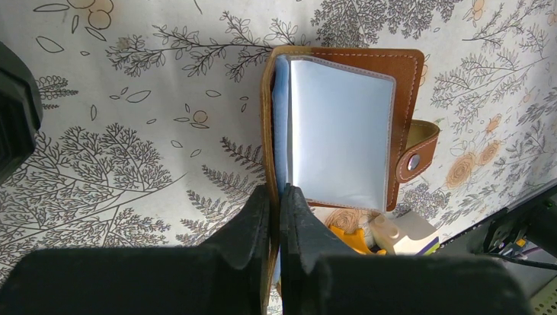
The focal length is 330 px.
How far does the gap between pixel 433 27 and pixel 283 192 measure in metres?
0.17

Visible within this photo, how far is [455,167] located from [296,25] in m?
0.23

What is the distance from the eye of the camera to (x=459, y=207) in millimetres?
367

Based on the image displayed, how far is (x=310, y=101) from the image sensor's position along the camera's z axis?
14.4 centimetres

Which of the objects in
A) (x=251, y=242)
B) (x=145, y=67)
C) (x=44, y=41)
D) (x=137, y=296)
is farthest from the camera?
(x=145, y=67)

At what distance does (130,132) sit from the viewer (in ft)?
0.53

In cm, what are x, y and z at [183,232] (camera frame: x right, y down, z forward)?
(-5.9, 4.7, 20.5)

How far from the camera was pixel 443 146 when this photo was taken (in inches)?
11.53

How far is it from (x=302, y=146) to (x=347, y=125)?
2.4 cm

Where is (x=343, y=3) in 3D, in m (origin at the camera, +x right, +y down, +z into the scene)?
(0.036, -0.086, 0.179)

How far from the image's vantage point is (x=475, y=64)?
0.26 metres

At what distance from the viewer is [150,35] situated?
144 millimetres

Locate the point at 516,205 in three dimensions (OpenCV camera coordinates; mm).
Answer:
(329, 66, 445)

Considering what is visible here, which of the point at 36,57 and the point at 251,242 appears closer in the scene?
the point at 251,242

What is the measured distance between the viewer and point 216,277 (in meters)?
0.04

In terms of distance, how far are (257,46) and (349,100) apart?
5.7 cm

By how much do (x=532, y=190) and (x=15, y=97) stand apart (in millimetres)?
563

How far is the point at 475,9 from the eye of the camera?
9.04 inches

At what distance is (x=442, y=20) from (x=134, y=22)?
0.20 metres

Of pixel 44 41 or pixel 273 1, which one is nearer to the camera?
pixel 44 41

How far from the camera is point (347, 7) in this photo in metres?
0.18

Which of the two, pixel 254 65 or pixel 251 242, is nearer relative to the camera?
pixel 251 242

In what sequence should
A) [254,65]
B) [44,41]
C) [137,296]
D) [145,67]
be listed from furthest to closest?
[254,65]
[145,67]
[44,41]
[137,296]
